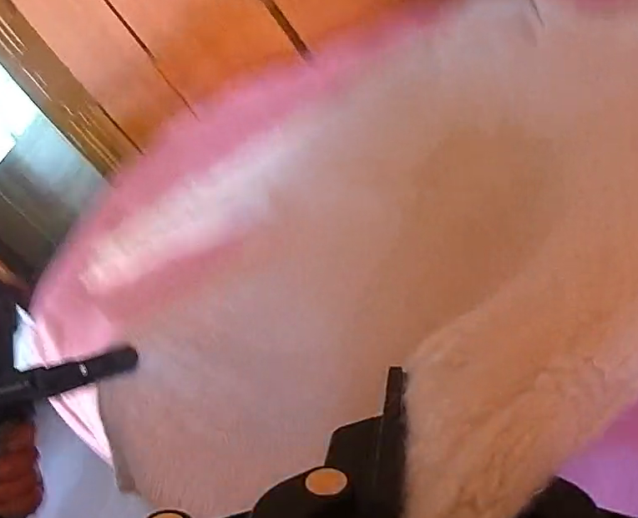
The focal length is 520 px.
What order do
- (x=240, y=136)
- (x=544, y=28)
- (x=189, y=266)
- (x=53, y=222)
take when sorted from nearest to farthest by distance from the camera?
(x=544, y=28), (x=189, y=266), (x=240, y=136), (x=53, y=222)

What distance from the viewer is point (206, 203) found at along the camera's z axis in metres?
0.616

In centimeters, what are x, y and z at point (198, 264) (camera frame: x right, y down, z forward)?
(-12.4, 0.5, 51.7)

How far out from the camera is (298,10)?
27.89 inches

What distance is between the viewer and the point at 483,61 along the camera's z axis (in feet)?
1.346

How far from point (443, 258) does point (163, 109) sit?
3.135 feet

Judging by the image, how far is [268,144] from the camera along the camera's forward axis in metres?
0.608

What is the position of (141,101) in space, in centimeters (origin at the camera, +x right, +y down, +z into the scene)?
(-42.0, -35.5, 110.6)

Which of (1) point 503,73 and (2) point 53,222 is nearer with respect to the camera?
(1) point 503,73

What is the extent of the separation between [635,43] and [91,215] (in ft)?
3.177

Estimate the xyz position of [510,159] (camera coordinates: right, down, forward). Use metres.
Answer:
(0.128, -0.068, 0.326)

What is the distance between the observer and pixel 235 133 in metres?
0.725

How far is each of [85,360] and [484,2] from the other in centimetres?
45.9

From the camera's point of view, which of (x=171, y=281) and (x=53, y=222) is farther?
(x=53, y=222)

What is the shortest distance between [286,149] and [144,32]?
1.831ft

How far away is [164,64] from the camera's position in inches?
37.52

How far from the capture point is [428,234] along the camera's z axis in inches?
13.04

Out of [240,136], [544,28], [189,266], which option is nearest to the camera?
[544,28]

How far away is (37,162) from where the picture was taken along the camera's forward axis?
3.213 m

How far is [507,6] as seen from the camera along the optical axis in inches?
16.43

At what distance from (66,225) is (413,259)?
3695mm

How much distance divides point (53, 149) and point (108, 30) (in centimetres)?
258.2

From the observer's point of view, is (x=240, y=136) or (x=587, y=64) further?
(x=240, y=136)
